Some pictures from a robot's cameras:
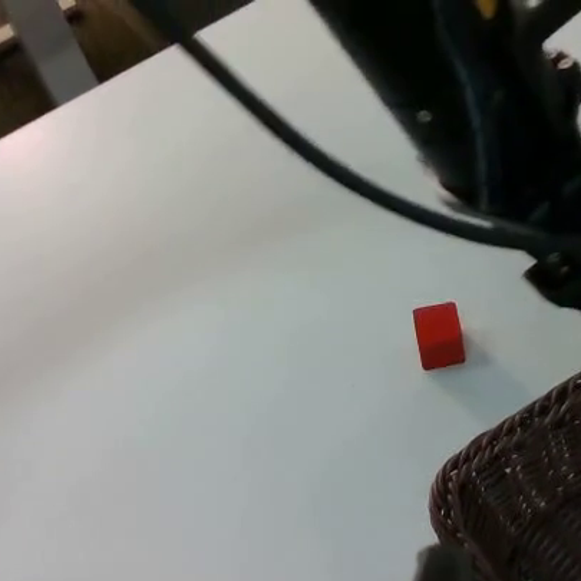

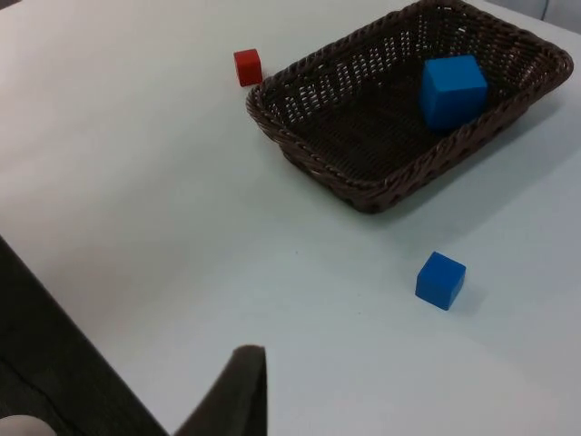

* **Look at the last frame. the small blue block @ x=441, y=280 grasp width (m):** 0.034
